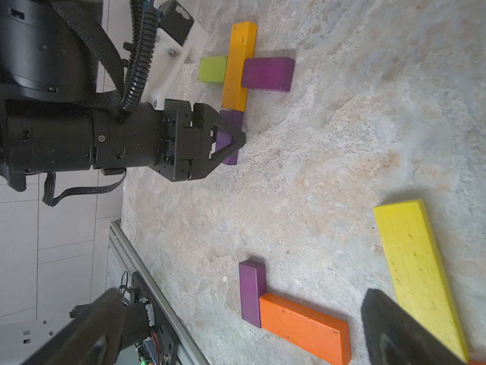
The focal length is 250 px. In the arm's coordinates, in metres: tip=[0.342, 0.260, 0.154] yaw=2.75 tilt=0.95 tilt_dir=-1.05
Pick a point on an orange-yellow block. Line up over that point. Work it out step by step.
Orange-yellow block: pixel (320, 333)
Where the gripper would land: (380, 237)
Gap right in the picture ≈ -0.045 m
Gap up in the picture ≈ -0.082 m
Picture right, in the arm's axes = (cos(yaw), sin(yaw)) = (cos(2.75), sin(2.75)) = (-0.924, 0.382)
Picture up, in the arm's axes = (-sin(yaw), cos(yaw)) = (-0.382, -0.924)
Move = gap right × picture right + gap up × picture up = -0.045 × (-0.924, 0.382) + (-0.082) × (-0.382, -0.924) = (0.073, 0.059) m
New position = tip + move = (0.342, 0.260) + (0.073, 0.059) = (0.415, 0.319) m
Length of the move = √(0.073² + 0.059²) = 0.094 m
Lined up before the move (within 0.02 m)? 0.094 ≥ 0.02, so no
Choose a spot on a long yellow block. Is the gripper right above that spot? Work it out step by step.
Long yellow block: pixel (422, 289)
Where the gripper would land: (380, 237)
Gap right in the picture ≈ 0.029 m
Gap up in the picture ≈ -0.023 m
Picture right, in the arm's axes = (cos(yaw), sin(yaw)) = (cos(2.75), sin(2.75)) = (-0.924, 0.382)
Picture up, in the arm's axes = (-sin(yaw), cos(yaw)) = (-0.382, -0.924)
Move = gap right × picture right + gap up × picture up = 0.029 × (-0.924, 0.382) + (-0.023) × (-0.382, -0.924) = (-0.018, 0.032) m
New position = tip + move = (0.342, 0.260) + (-0.018, 0.032) = (0.324, 0.292) m
Length of the move = √((-0.018)² + 0.032²) = 0.037 m
Lined up (within 0.02 m)? 0.037 ≥ 0.02, so no
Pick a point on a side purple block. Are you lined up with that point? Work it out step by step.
Side purple block: pixel (251, 269)
Where the gripper would land: (380, 237)
Gap right in the picture ≈ -0.128 m
Gap up in the picture ≈ -0.054 m
Picture right, in the arm's axes = (cos(yaw), sin(yaw)) = (cos(2.75), sin(2.75)) = (-0.924, 0.382)
Picture up, in the arm's axes = (-sin(yaw), cos(yaw)) = (-0.382, -0.924)
Move = gap right × picture right + gap up × picture up = -0.128 × (-0.924, 0.382) + (-0.054) × (-0.382, -0.924) = (0.139, 0.001) m
New position = tip + move = (0.342, 0.260) + (0.139, 0.001) = (0.481, 0.261) m
Length of the move = √(0.139² + 0.001²) = 0.139 m
Lined up (within 0.02 m)? 0.139 ≥ 0.02, so no
